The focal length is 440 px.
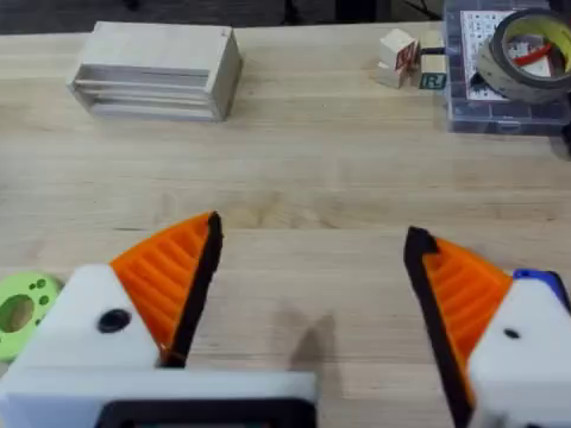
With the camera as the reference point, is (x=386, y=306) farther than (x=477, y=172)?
No

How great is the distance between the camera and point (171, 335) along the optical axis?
14.6cm

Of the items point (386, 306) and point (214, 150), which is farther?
point (214, 150)

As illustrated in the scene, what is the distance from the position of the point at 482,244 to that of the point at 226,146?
31.1cm

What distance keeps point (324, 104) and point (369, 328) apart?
282 millimetres

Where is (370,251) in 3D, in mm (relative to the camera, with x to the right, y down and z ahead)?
(89, 39, 451)

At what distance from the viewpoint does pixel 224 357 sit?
0.422 meters

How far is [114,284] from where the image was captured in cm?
16.0

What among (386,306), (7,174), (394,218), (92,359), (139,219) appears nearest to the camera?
(92,359)

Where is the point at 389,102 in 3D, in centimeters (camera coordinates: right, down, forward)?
(13.0, -13.9, 53.5)

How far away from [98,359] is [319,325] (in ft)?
1.044

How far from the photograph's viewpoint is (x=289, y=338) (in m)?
0.422

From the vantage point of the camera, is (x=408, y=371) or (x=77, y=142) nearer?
(x=408, y=371)

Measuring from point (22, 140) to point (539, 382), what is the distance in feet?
2.038

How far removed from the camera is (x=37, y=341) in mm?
130

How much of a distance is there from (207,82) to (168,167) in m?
0.110

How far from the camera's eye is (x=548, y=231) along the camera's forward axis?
0.439 meters

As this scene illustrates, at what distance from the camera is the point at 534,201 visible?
456mm

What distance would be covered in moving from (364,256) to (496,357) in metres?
0.314

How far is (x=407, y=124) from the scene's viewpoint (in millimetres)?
518

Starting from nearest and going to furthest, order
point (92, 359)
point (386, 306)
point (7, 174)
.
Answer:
point (92, 359)
point (386, 306)
point (7, 174)

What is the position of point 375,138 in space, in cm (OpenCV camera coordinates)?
(10.7, -9.0, 51.3)

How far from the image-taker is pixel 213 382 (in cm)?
11.6
